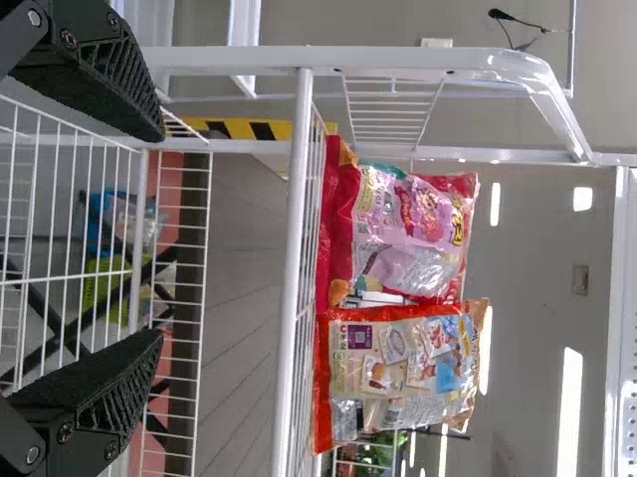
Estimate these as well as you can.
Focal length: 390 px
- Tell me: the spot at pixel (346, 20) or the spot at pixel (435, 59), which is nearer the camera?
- the spot at pixel (435, 59)
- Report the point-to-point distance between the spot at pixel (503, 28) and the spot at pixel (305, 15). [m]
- 0.77 meters
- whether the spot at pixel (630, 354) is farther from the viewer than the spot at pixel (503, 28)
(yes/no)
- no
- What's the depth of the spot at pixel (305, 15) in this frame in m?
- 1.58 meters
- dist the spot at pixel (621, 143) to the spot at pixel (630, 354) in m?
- 1.27 meters
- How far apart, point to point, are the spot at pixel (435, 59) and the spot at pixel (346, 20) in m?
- 1.52 meters
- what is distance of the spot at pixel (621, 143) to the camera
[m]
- 1.40 meters
